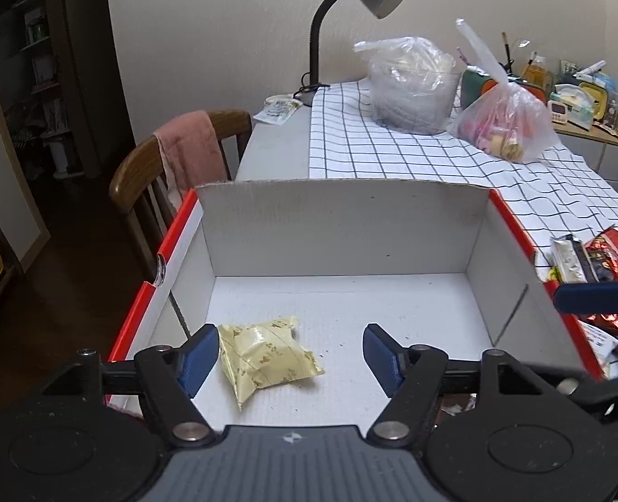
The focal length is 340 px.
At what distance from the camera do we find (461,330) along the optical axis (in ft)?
0.963

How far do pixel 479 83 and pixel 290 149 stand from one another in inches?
18.00

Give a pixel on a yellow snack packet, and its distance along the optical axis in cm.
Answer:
(265, 358), 23.4 cm

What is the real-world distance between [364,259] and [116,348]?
24.4 cm

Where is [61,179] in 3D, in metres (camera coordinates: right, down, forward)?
(-2.143, -0.628, 2.358)

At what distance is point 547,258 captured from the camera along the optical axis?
36.5 centimetres

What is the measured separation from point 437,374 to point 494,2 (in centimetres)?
123.4

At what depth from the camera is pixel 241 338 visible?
0.235 metres

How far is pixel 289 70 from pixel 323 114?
0.337 m

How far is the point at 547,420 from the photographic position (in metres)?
0.052

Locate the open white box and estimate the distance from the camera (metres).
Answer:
[341, 228], 0.316 metres

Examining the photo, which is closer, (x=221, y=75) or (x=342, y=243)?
(x=342, y=243)

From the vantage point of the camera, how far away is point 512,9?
77.5 cm

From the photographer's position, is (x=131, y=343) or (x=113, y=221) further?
(x=113, y=221)

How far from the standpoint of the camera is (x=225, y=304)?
1.064 ft

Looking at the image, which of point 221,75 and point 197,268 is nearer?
point 197,268

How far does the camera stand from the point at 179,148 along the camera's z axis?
67.4 centimetres

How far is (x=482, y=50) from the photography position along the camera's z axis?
0.483m

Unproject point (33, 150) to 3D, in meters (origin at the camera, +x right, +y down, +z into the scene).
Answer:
(-2.479, -0.912, 2.243)
